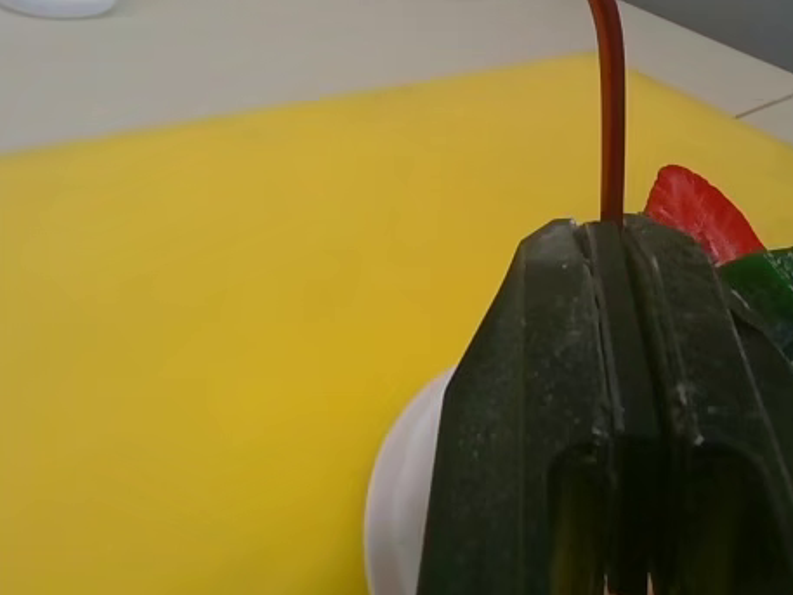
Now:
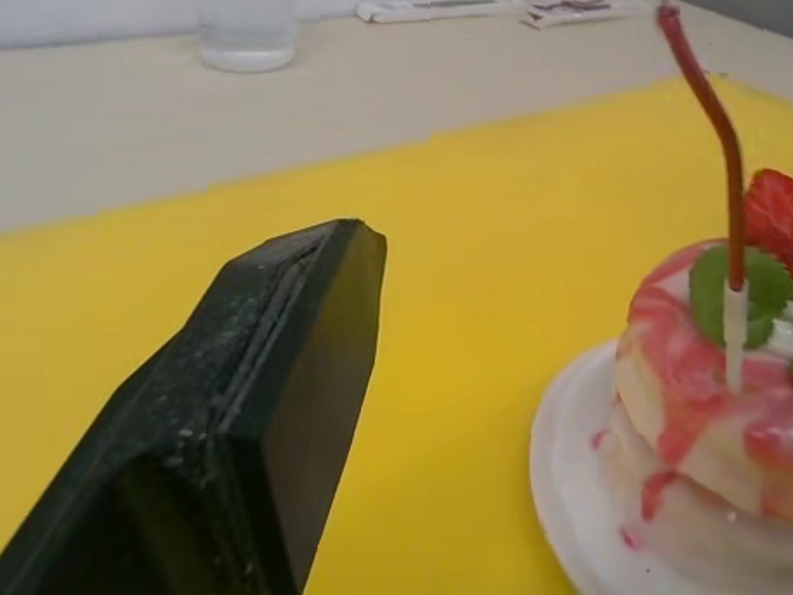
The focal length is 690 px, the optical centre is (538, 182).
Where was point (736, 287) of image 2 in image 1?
moved
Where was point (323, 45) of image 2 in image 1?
out of view
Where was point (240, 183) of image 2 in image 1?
[23, 152]
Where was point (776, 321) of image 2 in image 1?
moved
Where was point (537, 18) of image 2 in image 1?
out of view
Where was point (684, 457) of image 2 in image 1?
moved
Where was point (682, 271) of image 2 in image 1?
moved
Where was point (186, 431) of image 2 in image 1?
on the gripper
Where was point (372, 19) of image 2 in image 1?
out of view
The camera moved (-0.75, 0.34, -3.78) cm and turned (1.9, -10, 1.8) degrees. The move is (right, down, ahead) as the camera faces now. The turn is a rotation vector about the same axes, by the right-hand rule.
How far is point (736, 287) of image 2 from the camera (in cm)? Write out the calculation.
Same point in image 1: it moved, so can't triangulate
Depth ≈ 15.9 cm
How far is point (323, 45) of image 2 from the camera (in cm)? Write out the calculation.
Same point in image 1: out of view, so can't triangulate
Depth ≈ 55.8 cm
